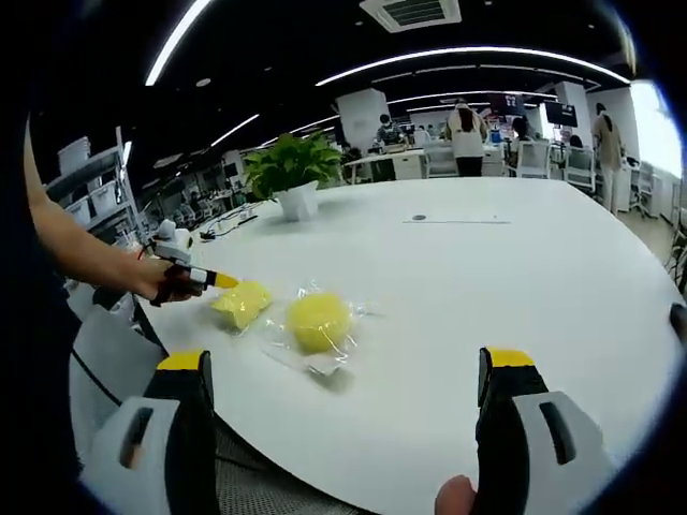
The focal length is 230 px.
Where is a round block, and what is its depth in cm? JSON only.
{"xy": [318, 319], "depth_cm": 26.3}
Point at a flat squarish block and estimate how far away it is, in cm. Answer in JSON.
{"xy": [243, 304], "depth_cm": 33.4}
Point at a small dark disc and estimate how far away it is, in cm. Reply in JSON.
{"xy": [418, 218], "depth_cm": 58.9}
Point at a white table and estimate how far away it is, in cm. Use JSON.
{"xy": [516, 268], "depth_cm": 29.6}
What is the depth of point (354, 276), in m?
0.41
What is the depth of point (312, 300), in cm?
29.6
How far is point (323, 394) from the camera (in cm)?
20.6
